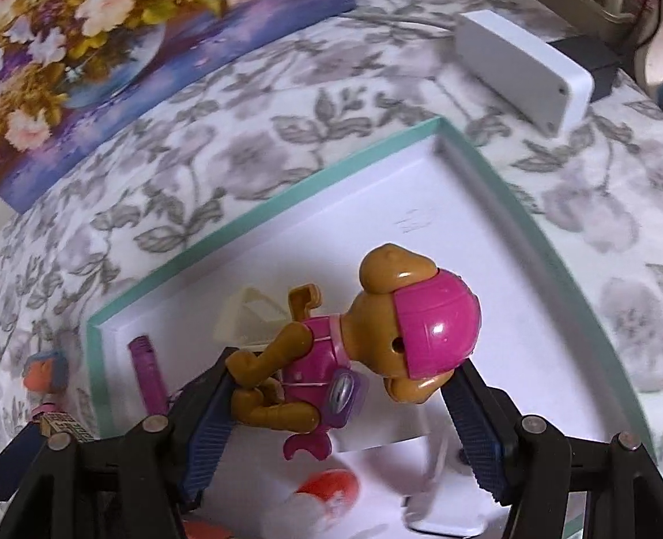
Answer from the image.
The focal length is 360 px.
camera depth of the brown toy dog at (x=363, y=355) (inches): 3.9
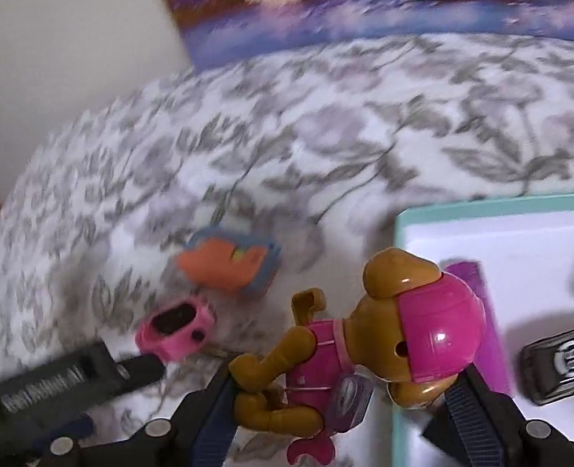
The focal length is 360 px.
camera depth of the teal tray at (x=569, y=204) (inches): 6.2
